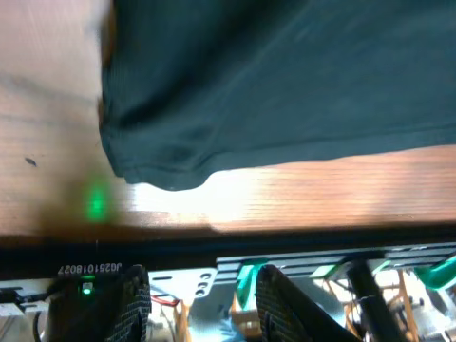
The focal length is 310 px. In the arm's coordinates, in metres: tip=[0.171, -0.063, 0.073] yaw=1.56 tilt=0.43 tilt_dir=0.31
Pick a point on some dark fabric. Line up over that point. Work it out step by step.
Dark fabric: pixel (255, 82)
Where the gripper would land: (177, 109)
Offset right in the image ≈ 0.038 m
Offset up in the image ≈ 0.010 m
Image right, in the arm's axes = (cos(yaw), sin(yaw)) = (cos(1.56), sin(1.56)) = (0.011, 1.000)
Image up, in the arm's axes = (-sin(yaw), cos(yaw)) = (-1.000, 0.011)
Move = offset right × image right + offset up × image up = 0.038 × (0.011, 1.000) + 0.010 × (-1.000, 0.011) = (-0.010, 0.038) m
Target = tip + move = (0.171, -0.063) + (-0.010, 0.038) = (0.161, -0.025) m
Distance to move = √((-0.010)² + 0.038²) = 0.039 m
Already lined up (within 0.02 m)? 0.039 ≥ 0.02, so no
